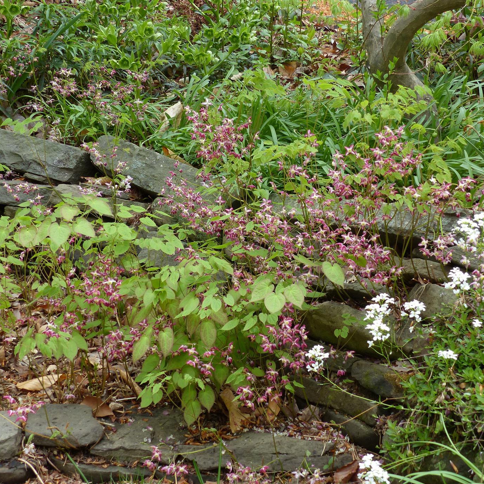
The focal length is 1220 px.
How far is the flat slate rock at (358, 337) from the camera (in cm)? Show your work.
Edge pixels: (304, 315), (426, 352)
True span ≈ 26.9 cm
Span in pixels = √((426 - 304)² + (352 - 315)²) = 127 px
Distance = focal length · true span / span in pixels = 1220 · 26.9 / 127 = 258.4 cm
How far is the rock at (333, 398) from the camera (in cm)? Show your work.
Edge pixels: (299, 381), (381, 413)
True span ≈ 20.9 cm
Span in pixels = √((381 - 299)² + (413 - 381)²) = 88 px
Distance = focal length · true span / span in pixels = 1220 · 20.9 / 88 = 289.8 cm
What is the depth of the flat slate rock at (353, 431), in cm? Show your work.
Edge pixels: (323, 415), (379, 443)
True span ≈ 13.1 cm
Span in pixels = √((379 - 323)² + (443 - 415)²) = 63 px
Distance = focal length · true span / span in pixels = 1220 · 13.1 / 63 = 253.7 cm
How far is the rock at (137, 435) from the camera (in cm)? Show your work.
Edge pixels: (101, 440), (184, 438)
True span ≈ 18.9 cm
Span in pixels = √((184 - 101)² + (440 - 438)²) = 83 px
Distance = focal length · true span / span in pixels = 1220 · 18.9 / 83 = 277.8 cm
